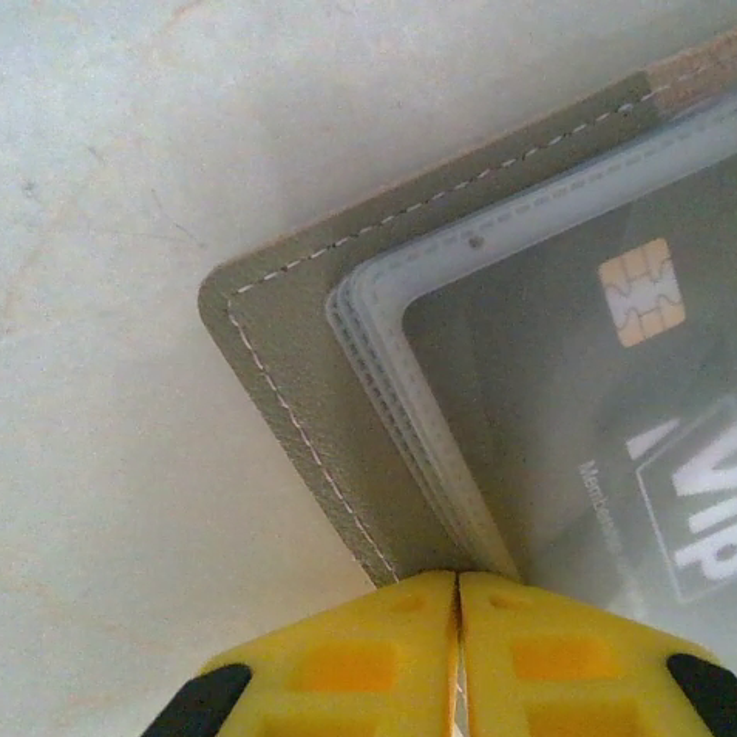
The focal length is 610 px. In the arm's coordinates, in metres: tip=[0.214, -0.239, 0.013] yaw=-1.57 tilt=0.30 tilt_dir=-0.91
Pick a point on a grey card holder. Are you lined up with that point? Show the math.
Grey card holder: pixel (302, 387)
Going straight down, the gripper lands at: (458, 595)
Gap right in the image ≈ -0.020 m
Gap up in the image ≈ 0.036 m
Image right, in the arm's axes = (cos(yaw), sin(yaw)) = (cos(-1.57), sin(-1.57)) = (0.001, -1.000)
Image up, in the arm's axes = (-sin(yaw), cos(yaw)) = (1.000, 0.001)
Move = gap right × image right + gap up × image up = -0.020 × (0.001, -1.000) + 0.036 × (1.000, 0.001) = (0.036, 0.020) m
Target = tip + move = (0.214, -0.239) + (0.036, 0.020) = (0.250, -0.219) m
Distance to move = √(0.036² + 0.020²) = 0.041 m
Lined up (within 0.02 m)? 0.041 ≥ 0.02, so no
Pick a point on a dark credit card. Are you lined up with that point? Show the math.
Dark credit card: pixel (696, 402)
Going straight down, the gripper lands at: (458, 595)
Gap right in the image ≈ 0.029 m
Gap up in the image ≈ 0.033 m
Image right, in the arm's axes = (cos(yaw), sin(yaw)) = (cos(-1.57), sin(-1.57)) = (0.001, -1.000)
Image up, in the arm's axes = (-sin(yaw), cos(yaw)) = (1.000, 0.001)
Move = gap right × image right + gap up × image up = 0.029 × (0.001, -1.000) + 0.033 × (1.000, 0.001) = (0.033, -0.029) m
Target = tip + move = (0.214, -0.239) + (0.033, -0.029) = (0.247, -0.268) m
Distance to move = √(0.033² + (-0.029)²) = 0.044 m
Lined up (within 0.02 m)? 0.044 ≥ 0.02, so no
